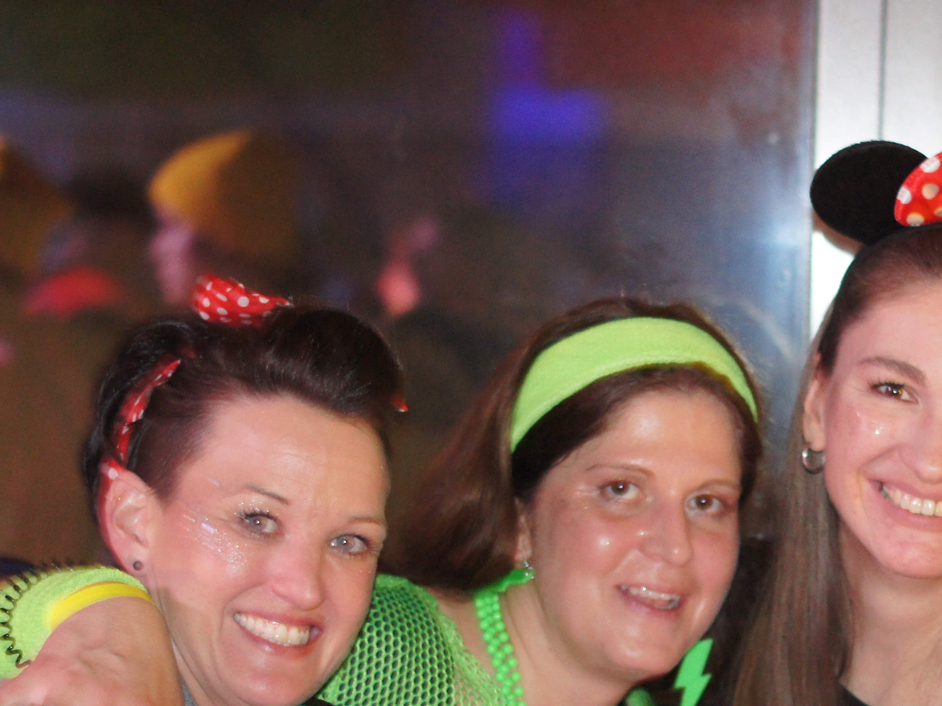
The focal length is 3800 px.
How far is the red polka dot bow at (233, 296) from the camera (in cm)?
228.0
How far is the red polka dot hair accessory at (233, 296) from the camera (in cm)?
228.0
